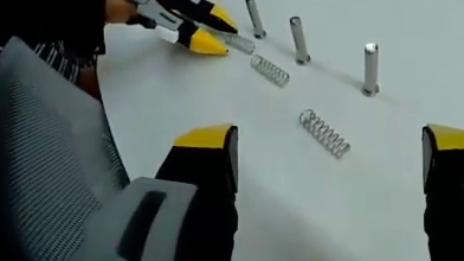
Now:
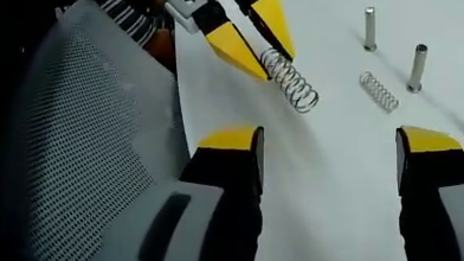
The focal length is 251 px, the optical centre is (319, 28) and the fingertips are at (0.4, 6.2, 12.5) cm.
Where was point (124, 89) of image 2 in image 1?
[63, 119]
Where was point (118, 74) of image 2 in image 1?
[57, 106]
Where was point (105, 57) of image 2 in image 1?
[44, 91]
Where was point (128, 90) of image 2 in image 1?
[66, 120]
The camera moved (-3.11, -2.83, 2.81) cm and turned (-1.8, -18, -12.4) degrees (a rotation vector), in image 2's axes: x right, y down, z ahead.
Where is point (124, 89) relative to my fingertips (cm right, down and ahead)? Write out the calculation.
Same point in image 1: (63, 119)
Lens distortion: too large to triangulate
Depth by eye ~ 20.5 cm
Right of the camera ~ -21.1 cm
Down from the camera ~ 6.7 cm
Offset = (right, down, depth) - fingertips = (-21.1, 6.7, 20.5) - (0.4, 6.2, 12.5) = (-21.5, 0.5, 8.0) cm
Between the fingers? no
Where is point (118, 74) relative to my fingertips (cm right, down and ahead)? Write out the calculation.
Same point in image 1: (57, 106)
Lens distortion: too large to triangulate
Depth by eye ~ 20.7 cm
Right of the camera ~ -22.0 cm
Down from the camera ~ 5.1 cm
Offset = (right, down, depth) - fingertips = (-22.0, 5.1, 20.7) - (0.4, 6.2, 12.5) = (-22.4, -1.1, 8.2) cm
Between the fingers? no
